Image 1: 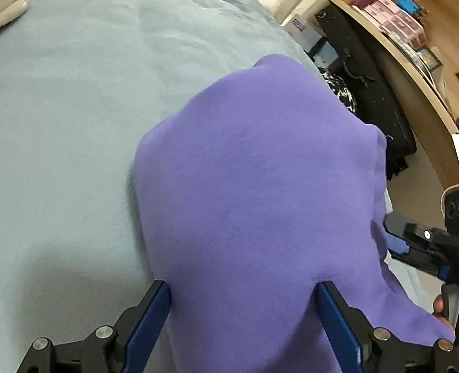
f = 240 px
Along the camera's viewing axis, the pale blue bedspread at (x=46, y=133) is six inches out.
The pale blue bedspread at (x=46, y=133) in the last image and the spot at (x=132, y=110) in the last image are three inches apart.
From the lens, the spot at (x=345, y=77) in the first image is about thirty-four inches away.
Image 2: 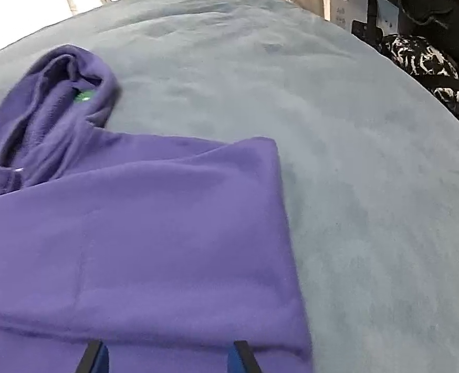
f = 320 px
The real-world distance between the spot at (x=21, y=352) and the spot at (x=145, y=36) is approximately twenty-four inches.
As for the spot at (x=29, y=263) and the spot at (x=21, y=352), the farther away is the spot at (x=29, y=263).
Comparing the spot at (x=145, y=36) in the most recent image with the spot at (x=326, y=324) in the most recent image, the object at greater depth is the spot at (x=145, y=36) in the most recent image.
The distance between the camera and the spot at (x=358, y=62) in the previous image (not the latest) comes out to thirty inches.
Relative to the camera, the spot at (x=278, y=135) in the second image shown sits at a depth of thirteen inches.
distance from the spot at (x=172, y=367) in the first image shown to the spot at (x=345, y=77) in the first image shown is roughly forty-three inches
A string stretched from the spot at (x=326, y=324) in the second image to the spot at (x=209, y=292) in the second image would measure three inches.
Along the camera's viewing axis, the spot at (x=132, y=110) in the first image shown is eight inches out.
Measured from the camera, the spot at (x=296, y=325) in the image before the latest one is four inches away.
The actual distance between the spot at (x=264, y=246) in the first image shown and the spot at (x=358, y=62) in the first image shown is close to thirty-nine inches.
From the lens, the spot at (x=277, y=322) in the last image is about seven inches away.
